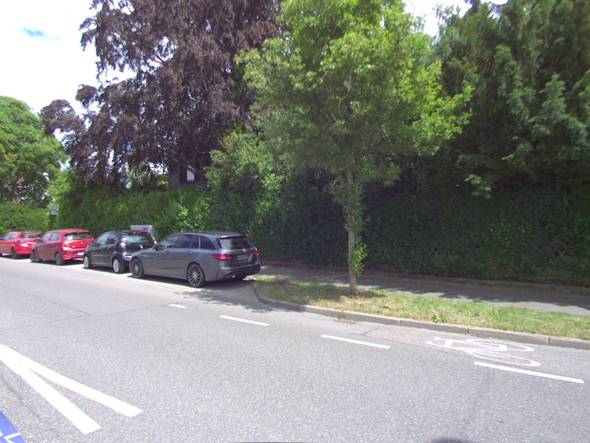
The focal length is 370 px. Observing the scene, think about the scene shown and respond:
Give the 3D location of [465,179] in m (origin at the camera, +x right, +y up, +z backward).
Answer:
(4.30, 1.04, -9.55)

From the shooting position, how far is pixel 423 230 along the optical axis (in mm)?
10378

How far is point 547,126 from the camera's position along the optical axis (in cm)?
709

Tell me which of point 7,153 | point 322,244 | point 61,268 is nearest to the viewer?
point 322,244

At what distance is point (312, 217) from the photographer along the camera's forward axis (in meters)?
12.3

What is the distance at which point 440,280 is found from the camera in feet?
32.4

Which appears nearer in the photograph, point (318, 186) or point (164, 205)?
point (318, 186)

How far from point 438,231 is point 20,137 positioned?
163 ft

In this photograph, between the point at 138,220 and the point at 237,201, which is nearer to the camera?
the point at 237,201

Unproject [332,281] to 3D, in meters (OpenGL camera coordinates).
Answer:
(1.03, -1.61, -10.20)

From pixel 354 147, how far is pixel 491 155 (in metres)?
3.62

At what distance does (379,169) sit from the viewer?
25.5 feet

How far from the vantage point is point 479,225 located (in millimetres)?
9346

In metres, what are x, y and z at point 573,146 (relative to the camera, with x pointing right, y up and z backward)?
(5.14, 1.35, -7.12)

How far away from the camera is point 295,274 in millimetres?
11323

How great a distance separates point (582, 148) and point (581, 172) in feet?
4.28

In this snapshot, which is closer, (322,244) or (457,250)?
(457,250)

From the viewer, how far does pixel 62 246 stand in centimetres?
1486

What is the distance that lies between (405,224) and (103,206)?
18190mm

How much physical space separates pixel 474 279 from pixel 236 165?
891 centimetres

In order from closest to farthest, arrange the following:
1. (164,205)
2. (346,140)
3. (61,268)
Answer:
(346,140)
(61,268)
(164,205)

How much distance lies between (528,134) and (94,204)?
22207mm

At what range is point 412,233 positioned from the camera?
10.4 metres
